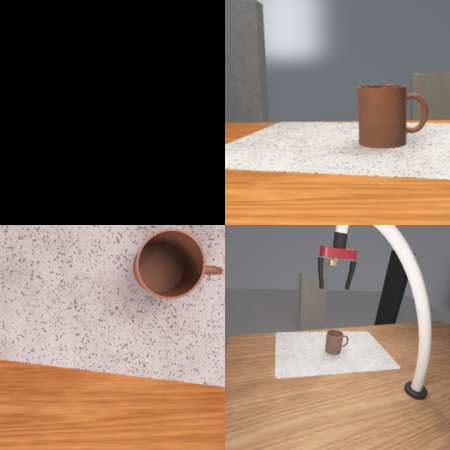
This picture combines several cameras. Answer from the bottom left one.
**Question:** Could you tell me how far to the left or right the mug is from the fingers? Say it as you would aloud.
**Answer:** Right: eight centimetres

**Question:** Robot, how far forward along the approach axis is the mug from your fingertips? Say it as you would aloud.
**Answer:** Thirty-four centimetres

**Question:** up or down, tool frame, gripper line to the mug, how far
Say it as you would aloud.
**Answer:** Up: seven centimetres

